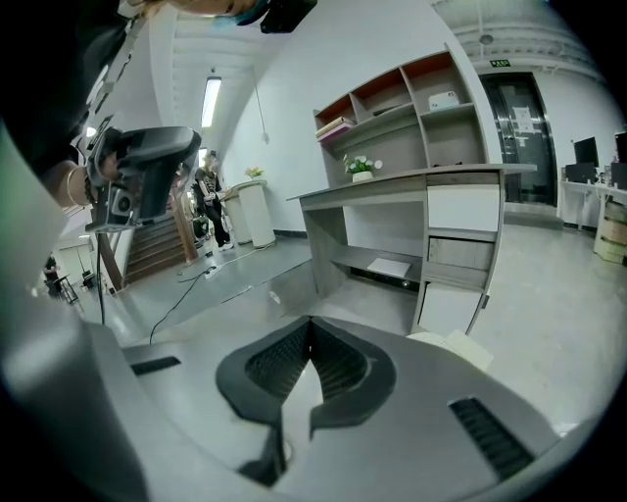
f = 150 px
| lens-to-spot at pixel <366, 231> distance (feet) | 3.4 |
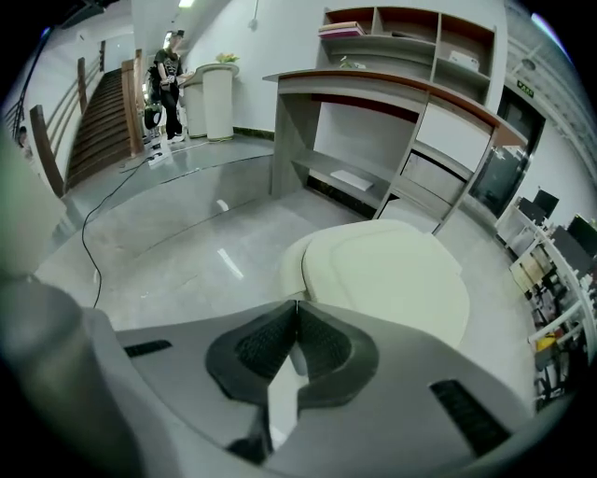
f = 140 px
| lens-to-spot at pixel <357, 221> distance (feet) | 3.0 |
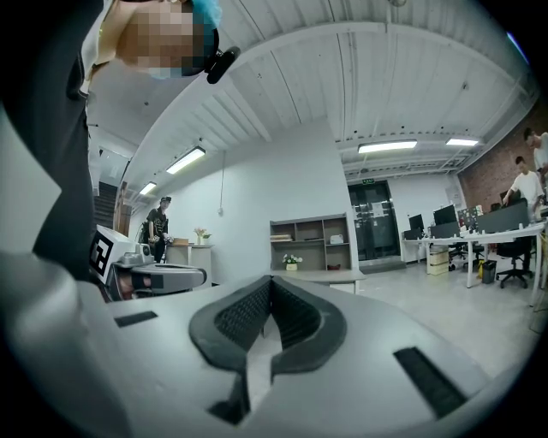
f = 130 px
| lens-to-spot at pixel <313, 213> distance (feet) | 5.1 |
